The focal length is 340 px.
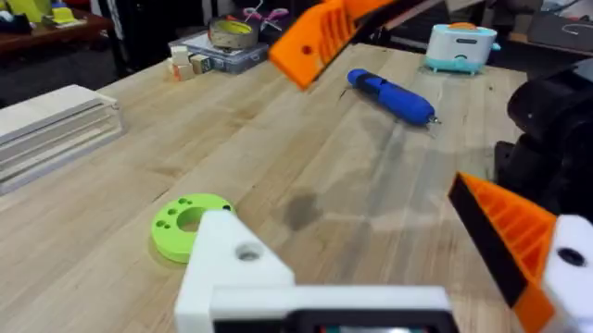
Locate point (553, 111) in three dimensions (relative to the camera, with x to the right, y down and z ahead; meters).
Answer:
(0.258, -0.058, 0.335)

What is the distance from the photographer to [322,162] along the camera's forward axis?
1.592 ft

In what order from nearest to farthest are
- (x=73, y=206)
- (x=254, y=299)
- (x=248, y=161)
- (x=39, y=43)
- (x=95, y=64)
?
(x=254, y=299)
(x=73, y=206)
(x=248, y=161)
(x=39, y=43)
(x=95, y=64)

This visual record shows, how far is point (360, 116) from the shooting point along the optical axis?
1.967 ft

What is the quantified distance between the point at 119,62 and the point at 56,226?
2.633 meters

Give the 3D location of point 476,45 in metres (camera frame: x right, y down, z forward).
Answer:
(0.397, -0.270, 0.732)

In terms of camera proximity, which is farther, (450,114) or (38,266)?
(450,114)

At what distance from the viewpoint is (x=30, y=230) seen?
1.192 ft

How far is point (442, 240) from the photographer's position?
1.236 feet

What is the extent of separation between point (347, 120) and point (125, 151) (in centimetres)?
35.6

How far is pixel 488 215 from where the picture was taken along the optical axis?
0.138 meters

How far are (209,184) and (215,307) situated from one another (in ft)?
1.168

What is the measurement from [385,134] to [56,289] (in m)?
0.473

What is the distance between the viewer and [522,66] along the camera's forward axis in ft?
3.041

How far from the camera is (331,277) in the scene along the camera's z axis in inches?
13.05

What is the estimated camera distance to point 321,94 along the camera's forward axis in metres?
0.663

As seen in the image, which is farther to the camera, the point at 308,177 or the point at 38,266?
the point at 308,177

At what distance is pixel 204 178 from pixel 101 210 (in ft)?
0.403

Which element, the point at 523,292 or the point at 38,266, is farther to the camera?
the point at 38,266

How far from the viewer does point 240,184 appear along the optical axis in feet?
1.438

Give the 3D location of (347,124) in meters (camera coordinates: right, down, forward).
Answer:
(0.092, -0.077, 0.574)

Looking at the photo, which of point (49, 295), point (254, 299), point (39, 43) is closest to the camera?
point (254, 299)

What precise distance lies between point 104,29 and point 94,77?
65.29 inches
